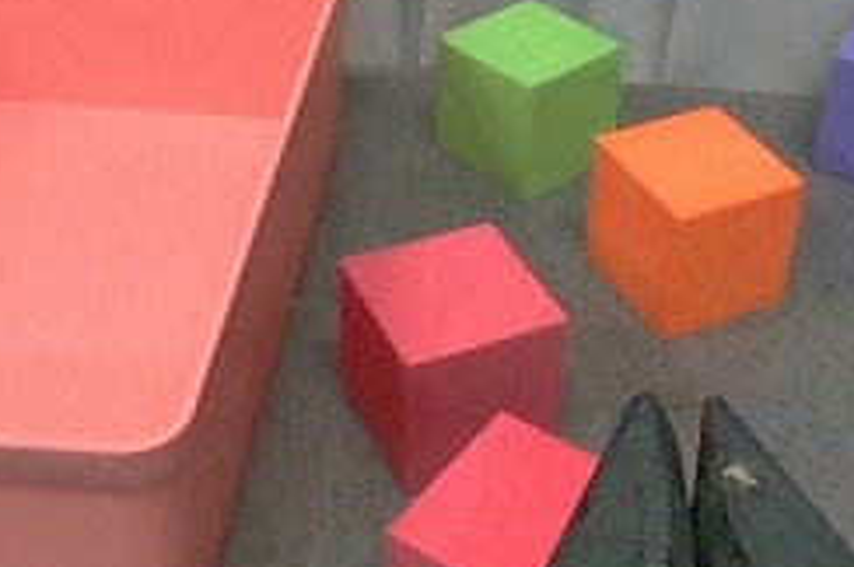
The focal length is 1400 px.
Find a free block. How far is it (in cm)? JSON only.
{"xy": [449, 330], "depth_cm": 45.7}
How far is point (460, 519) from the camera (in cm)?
39.0
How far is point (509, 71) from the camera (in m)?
0.606
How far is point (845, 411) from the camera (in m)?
0.528
